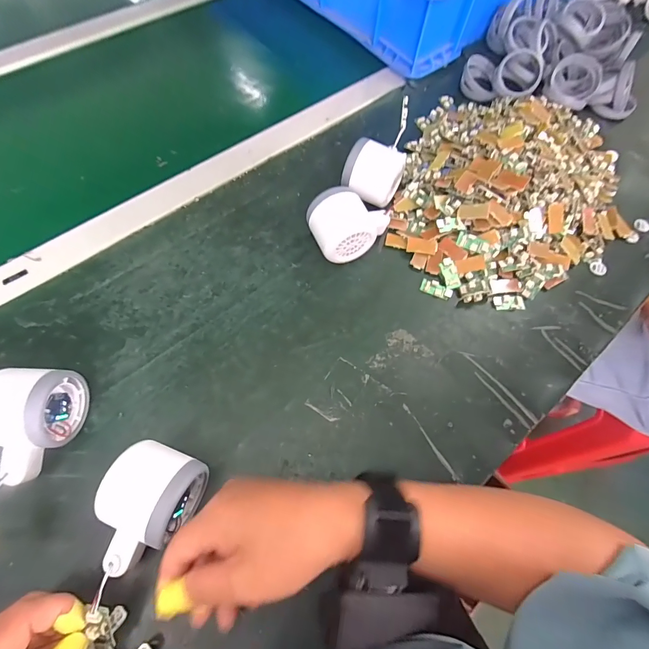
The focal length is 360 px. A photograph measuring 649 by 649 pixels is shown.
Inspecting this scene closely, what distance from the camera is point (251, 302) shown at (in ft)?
1.189

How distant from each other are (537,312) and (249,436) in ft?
0.999

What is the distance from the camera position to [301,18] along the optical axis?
25.15 inches

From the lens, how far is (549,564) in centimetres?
21.6

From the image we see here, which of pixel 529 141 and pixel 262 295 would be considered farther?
pixel 529 141

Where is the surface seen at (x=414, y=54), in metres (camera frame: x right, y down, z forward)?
(0.119, -0.356, 0.477)

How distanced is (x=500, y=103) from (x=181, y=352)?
0.503 metres

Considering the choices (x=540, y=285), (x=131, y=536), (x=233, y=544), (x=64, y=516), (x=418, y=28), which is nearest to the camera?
(x=233, y=544)

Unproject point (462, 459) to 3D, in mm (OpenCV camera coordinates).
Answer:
(117, 114, 306)

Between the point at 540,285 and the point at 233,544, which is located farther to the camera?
the point at 540,285

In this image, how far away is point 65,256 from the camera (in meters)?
0.372

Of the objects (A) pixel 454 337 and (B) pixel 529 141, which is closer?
(A) pixel 454 337

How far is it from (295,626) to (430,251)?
34.4 centimetres

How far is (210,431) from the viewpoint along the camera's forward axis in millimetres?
307

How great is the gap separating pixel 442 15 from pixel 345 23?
0.518 feet

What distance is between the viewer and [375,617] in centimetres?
23.1

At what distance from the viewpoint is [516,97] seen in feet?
1.555

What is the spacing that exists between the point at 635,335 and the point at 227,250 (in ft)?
1.840

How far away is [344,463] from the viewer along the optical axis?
0.303 m

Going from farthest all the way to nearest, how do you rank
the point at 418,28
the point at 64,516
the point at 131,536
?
the point at 418,28, the point at 64,516, the point at 131,536

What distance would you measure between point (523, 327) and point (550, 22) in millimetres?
444

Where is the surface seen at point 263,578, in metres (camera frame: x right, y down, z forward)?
(-0.034, 0.143, 0.203)

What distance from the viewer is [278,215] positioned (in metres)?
0.408
